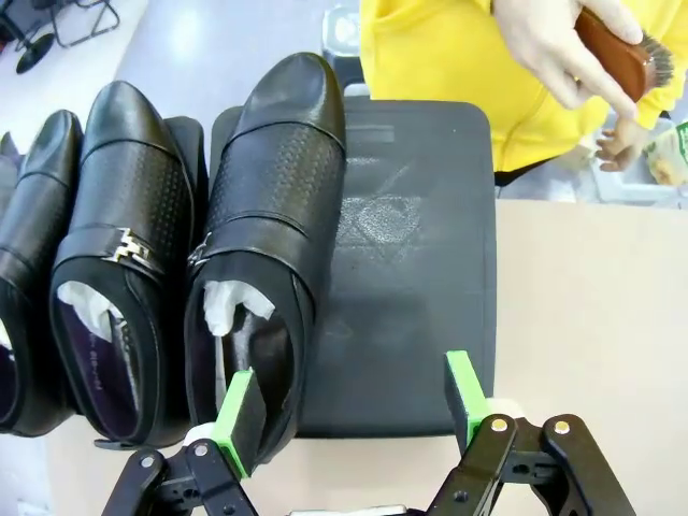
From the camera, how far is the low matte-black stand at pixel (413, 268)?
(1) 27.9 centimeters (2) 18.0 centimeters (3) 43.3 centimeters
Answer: (1) 27.9 centimeters
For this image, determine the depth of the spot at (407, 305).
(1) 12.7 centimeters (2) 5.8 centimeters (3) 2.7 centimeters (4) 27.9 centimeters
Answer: (4) 27.9 centimeters
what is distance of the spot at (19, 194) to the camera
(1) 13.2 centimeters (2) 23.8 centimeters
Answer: (2) 23.8 centimeters
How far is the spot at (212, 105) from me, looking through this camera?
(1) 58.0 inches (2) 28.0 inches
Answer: (1) 58.0 inches
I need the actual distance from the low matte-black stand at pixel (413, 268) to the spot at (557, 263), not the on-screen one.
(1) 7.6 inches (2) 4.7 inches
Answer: (1) 7.6 inches
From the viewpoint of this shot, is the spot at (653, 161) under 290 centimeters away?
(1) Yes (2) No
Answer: (1) Yes
